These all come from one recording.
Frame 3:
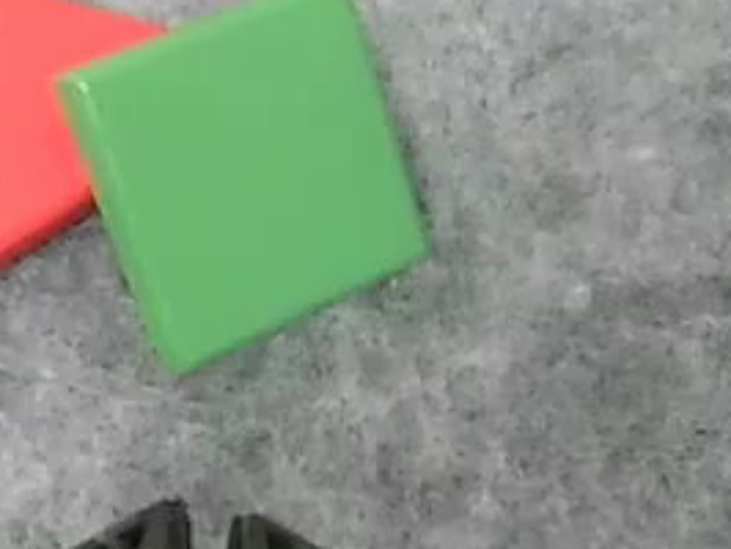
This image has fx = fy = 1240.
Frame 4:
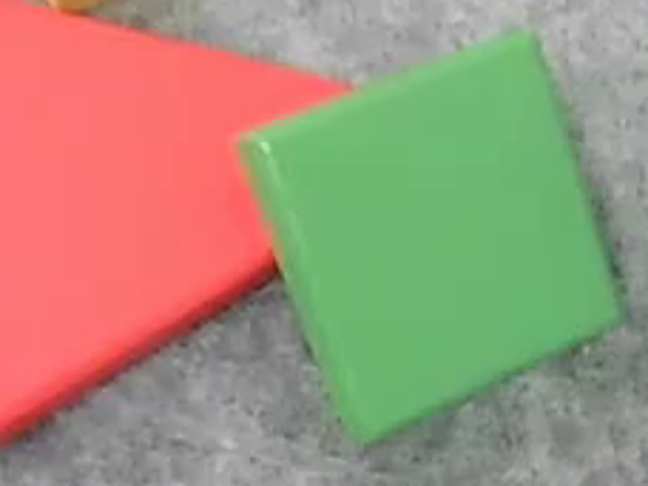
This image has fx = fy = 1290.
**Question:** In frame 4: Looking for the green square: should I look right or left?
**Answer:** right

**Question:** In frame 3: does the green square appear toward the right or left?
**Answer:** left

